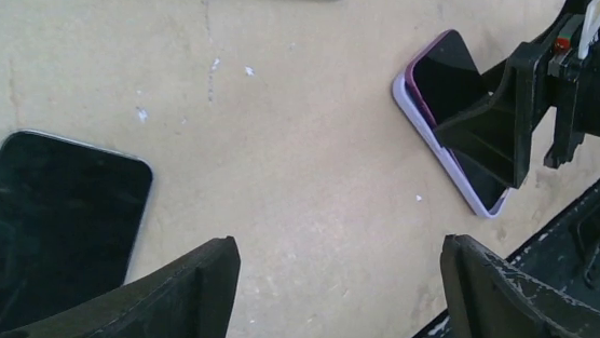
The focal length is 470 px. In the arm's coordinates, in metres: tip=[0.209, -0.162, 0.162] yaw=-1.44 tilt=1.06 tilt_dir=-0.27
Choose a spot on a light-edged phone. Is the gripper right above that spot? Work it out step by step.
Light-edged phone: pixel (42, 228)
Going straight down, the gripper lands at: (202, 230)
Gap right in the picture ≈ -0.079 m
Gap up in the picture ≈ 0.001 m
Picture right, in the arm's axes = (cos(yaw), sin(yaw)) = (cos(-1.44), sin(-1.44)) = (0.130, -0.991)
Picture up, in the arm's axes = (-sin(yaw), cos(yaw)) = (0.991, 0.130)
Move = gap right * picture right + gap up * picture up = -0.079 * (0.130, -0.991) + 0.001 * (0.991, 0.130) = (-0.009, 0.078) m
New position = tip + move = (0.209, -0.162) + (-0.009, 0.078) = (0.200, -0.084) m
Distance to move = sqrt((-0.009)^2 + 0.078^2) = 0.079 m
Lined up (within 0.02 m)? 0.079 >= 0.02, so no
